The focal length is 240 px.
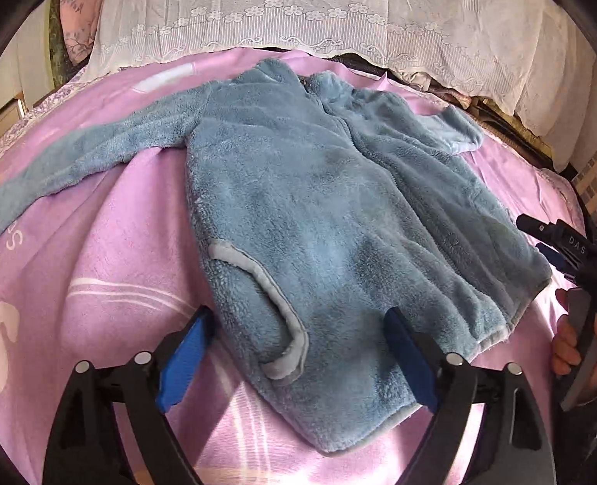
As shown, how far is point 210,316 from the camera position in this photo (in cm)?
9.8

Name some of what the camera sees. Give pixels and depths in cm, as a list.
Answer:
- small blue fleece jacket [324,210]: 14.3 cm
- pink blanket [108,265]: 10.4 cm
- grey-trimmed pocket [278,303]: 9.8 cm

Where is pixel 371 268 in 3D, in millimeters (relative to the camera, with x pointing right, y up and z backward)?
(40, -14, -126)

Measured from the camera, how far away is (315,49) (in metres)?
0.508

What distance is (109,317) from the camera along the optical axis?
0.296ft

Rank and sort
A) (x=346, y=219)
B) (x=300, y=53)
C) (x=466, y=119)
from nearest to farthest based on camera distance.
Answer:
(x=346, y=219), (x=466, y=119), (x=300, y=53)

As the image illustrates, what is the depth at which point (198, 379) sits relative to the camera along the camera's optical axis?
8.4 cm

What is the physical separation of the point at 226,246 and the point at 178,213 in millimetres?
56

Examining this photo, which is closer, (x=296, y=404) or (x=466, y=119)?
(x=296, y=404)

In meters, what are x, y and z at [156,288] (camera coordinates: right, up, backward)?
(-0.074, -0.023, -0.106)

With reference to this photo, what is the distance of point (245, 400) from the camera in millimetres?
80

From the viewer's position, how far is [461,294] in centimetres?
11.3

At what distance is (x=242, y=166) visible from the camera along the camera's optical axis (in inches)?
5.81

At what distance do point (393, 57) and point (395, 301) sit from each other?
71.8 centimetres

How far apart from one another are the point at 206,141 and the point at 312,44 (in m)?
0.603

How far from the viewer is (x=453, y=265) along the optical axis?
15.2 cm

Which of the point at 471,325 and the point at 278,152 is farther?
the point at 278,152

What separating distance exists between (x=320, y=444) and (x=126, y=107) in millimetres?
425
